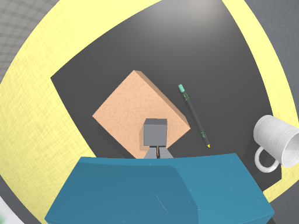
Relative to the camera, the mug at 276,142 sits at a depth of 0.197 metres.
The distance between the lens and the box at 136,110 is 0.222 metres.
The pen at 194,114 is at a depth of 0.277 metres.
